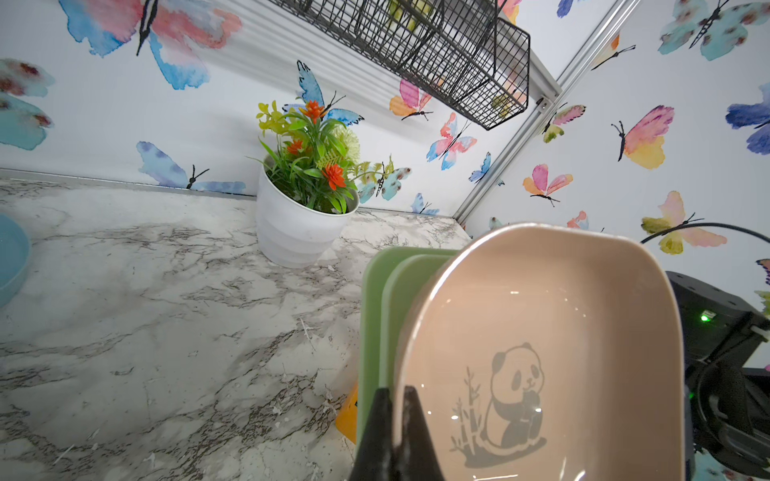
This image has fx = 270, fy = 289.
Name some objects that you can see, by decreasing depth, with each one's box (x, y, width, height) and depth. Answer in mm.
white flower pot: [255, 163, 104, 105], 327 mm
orange object: [323, 164, 23, 26], 300 mm
artificial flower plant: [256, 101, 104, 113], 290 mm

